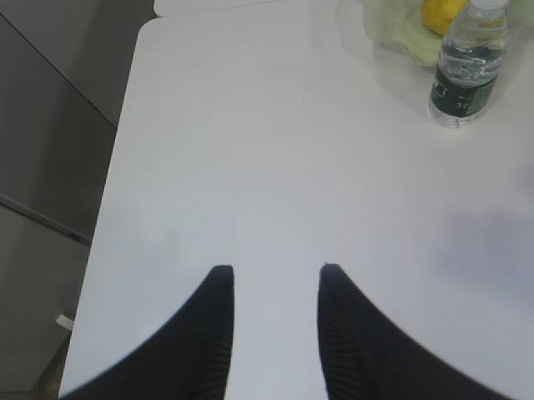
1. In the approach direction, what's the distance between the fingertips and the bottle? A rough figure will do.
298 mm
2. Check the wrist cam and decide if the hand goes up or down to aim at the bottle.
up
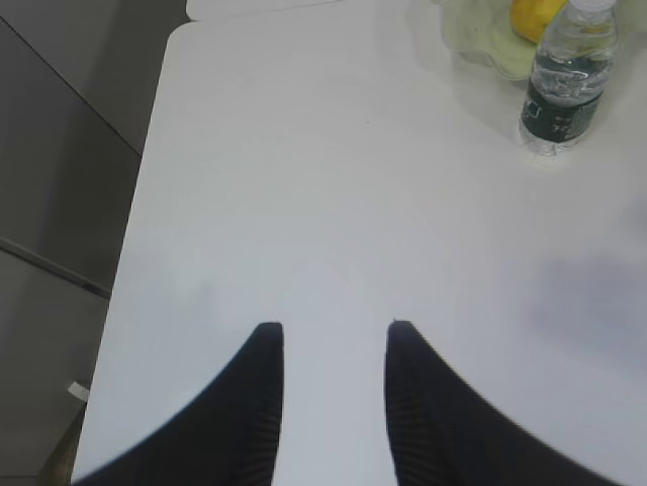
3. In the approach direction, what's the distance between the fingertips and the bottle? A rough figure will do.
300 mm
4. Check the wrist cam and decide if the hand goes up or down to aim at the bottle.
up
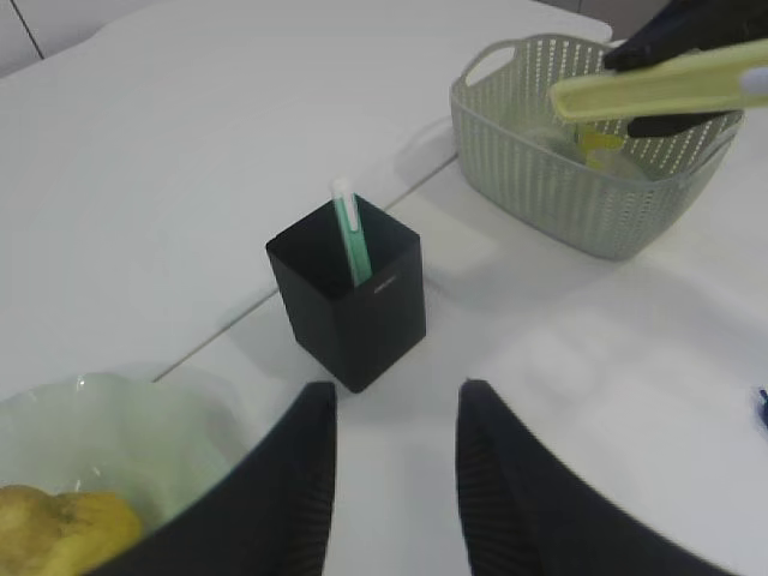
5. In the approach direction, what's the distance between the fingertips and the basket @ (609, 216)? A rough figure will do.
318 mm
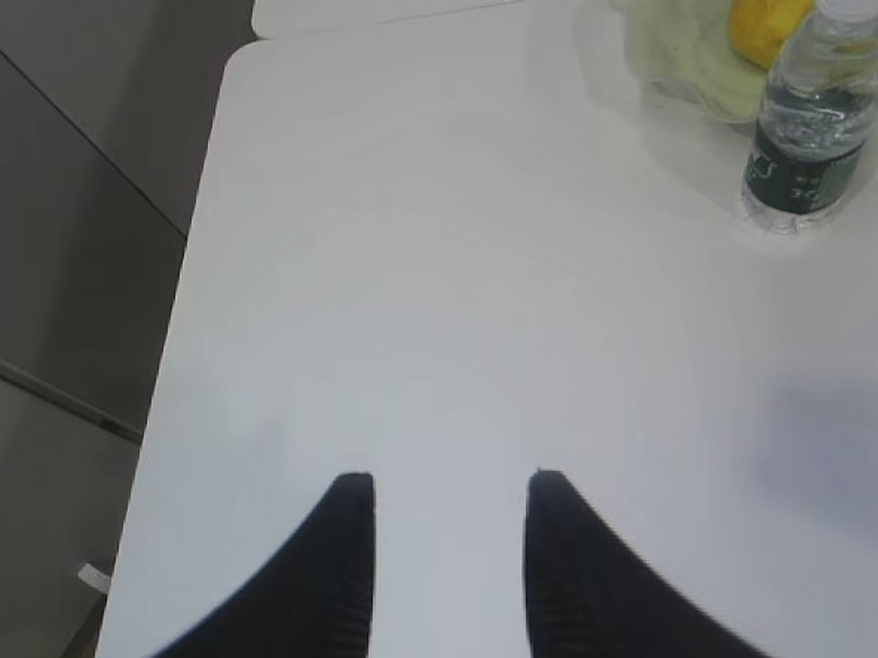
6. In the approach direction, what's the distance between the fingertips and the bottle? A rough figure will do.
301 mm
